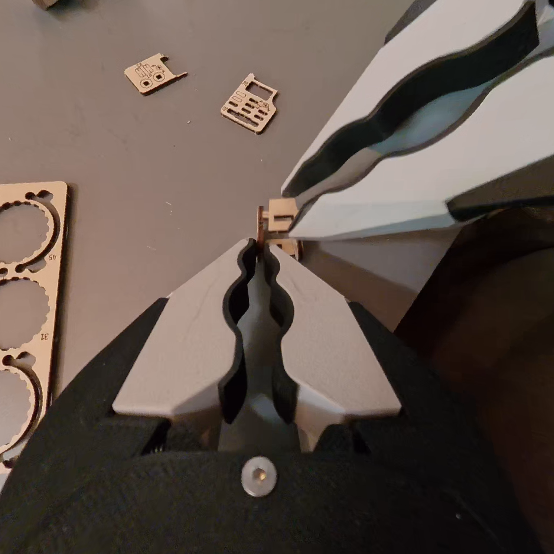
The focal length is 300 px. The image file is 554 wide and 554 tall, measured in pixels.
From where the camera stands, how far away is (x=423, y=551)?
0.04m

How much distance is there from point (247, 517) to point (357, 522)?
0.02m

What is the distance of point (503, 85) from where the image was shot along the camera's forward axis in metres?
0.08

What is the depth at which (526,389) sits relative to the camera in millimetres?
131

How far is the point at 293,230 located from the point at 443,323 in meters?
0.10

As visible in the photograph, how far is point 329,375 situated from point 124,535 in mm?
48

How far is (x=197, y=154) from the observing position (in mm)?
171

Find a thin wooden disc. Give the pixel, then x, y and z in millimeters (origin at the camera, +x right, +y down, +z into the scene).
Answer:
[260, 225], at (-9, -26, 148)

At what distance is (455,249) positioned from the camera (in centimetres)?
18.5

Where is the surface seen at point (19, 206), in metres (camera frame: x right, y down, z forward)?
(-0.135, -0.037, 0.150)

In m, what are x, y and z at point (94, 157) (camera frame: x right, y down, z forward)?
(-0.103, -0.067, 0.163)

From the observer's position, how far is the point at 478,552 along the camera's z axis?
44 millimetres

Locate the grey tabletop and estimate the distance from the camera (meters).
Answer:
[178,147], 0.171 meters

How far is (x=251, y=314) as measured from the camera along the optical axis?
149mm

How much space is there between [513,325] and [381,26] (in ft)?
0.71

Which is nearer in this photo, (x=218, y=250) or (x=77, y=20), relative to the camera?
(x=218, y=250)

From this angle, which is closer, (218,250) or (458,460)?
(458,460)

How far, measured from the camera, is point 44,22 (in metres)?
0.18
